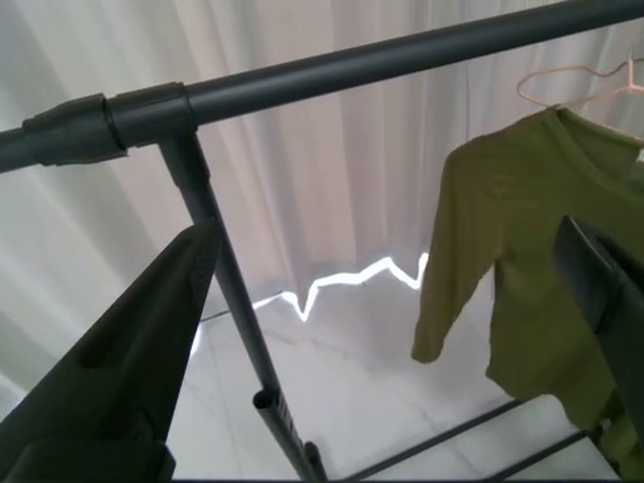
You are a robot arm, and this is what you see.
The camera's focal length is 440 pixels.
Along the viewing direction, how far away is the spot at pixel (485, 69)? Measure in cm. 103.5 centimeters
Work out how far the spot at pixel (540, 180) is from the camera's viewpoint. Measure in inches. 17.9 inches
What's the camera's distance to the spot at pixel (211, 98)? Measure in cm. 26.5 centimeters
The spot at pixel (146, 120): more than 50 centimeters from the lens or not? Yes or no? no
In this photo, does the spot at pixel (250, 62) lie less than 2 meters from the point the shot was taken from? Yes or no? yes
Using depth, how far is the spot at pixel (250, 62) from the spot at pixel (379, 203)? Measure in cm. 60.1 centimeters
